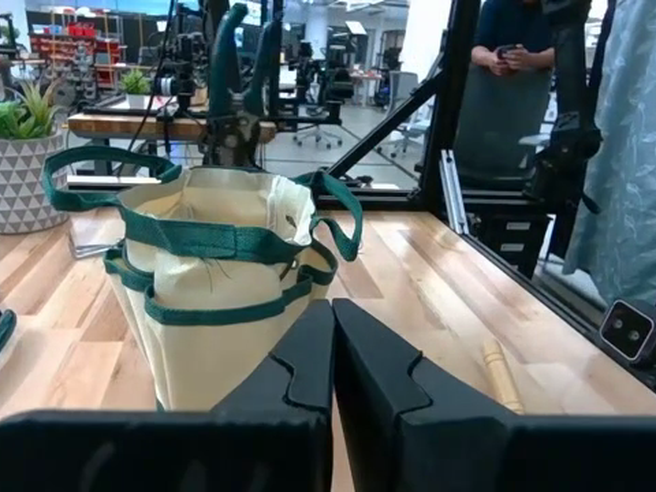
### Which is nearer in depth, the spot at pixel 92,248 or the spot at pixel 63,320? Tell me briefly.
The spot at pixel 63,320, it seems.

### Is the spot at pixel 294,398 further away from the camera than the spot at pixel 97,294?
no

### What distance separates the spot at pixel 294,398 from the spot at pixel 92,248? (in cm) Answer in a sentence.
It comes to 57.4 cm.

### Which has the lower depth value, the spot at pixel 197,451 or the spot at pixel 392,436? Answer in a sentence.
That's the spot at pixel 197,451.

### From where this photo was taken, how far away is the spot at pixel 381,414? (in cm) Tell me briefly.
Roughly 6.5 cm.

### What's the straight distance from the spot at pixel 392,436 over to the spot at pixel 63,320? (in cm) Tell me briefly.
43.3 cm

